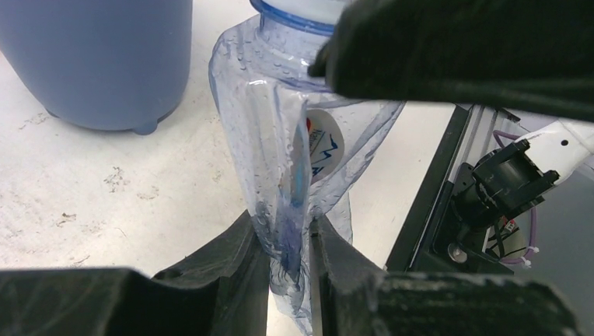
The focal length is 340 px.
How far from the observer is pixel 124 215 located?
40.4cm

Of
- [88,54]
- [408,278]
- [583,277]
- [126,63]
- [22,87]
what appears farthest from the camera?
[583,277]

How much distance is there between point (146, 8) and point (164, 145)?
0.195 m

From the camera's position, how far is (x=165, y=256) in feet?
1.275

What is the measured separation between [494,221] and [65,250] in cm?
55.1

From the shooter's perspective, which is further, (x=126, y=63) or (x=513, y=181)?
(x=513, y=181)

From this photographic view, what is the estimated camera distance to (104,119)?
0.420 metres

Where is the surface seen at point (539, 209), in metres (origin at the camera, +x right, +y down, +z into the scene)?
(0.414, 0.071, 0.563)

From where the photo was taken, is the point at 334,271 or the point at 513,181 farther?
the point at 513,181

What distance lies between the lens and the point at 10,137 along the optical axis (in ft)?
1.401

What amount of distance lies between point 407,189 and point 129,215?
1.295 feet

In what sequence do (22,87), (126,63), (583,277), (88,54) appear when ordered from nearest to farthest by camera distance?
1. (88,54)
2. (126,63)
3. (22,87)
4. (583,277)

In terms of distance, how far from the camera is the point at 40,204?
0.389 meters

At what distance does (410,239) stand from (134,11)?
0.432 meters

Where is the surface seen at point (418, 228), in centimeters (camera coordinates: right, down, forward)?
(17.9, 8.9, 49.1)

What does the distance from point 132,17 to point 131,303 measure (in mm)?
358

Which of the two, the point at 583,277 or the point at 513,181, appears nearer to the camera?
the point at 513,181

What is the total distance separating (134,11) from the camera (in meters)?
0.317

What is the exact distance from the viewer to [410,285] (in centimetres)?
3.2

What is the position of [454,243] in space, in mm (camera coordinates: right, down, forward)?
(228, 110, 479)

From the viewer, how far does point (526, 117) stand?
67.1 centimetres

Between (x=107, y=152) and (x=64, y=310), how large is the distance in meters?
0.476

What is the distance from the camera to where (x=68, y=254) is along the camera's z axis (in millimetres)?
366
